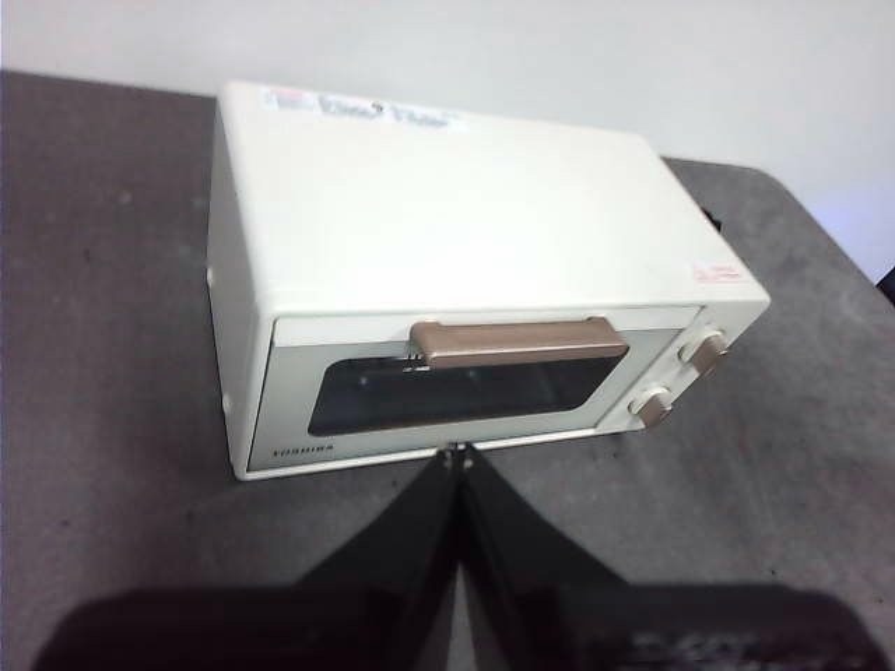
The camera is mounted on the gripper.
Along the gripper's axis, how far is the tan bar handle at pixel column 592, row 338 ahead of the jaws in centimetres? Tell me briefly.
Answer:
Roughly 25.1 cm ahead of the tips.
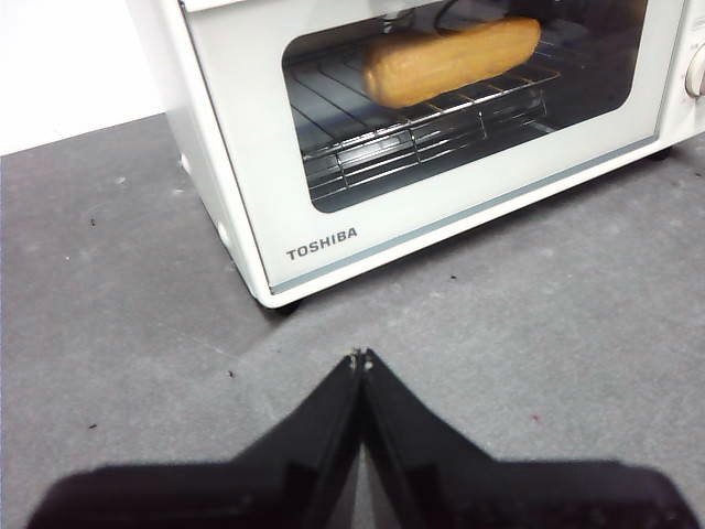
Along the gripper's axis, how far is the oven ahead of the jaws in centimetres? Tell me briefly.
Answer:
Roughly 13.2 cm ahead of the tips.
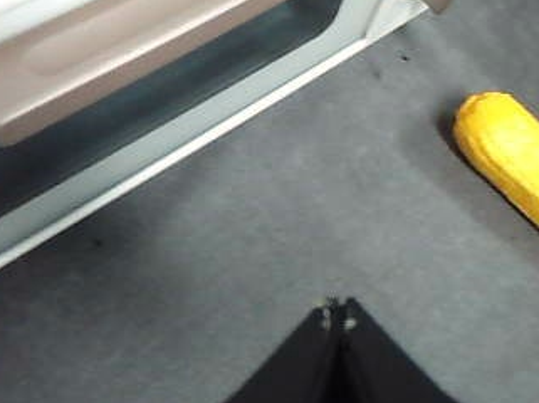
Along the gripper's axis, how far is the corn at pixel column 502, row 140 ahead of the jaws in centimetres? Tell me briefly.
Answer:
Roughly 30.8 cm ahead of the tips.
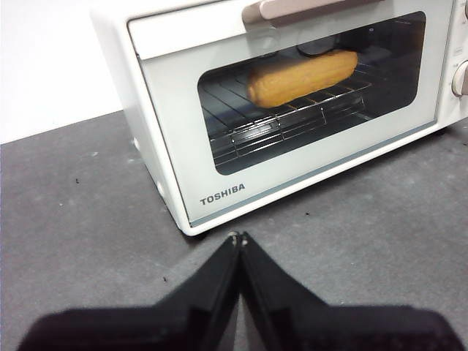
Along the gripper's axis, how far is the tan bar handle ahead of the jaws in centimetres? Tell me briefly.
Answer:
Roughly 12.1 cm ahead of the tips.
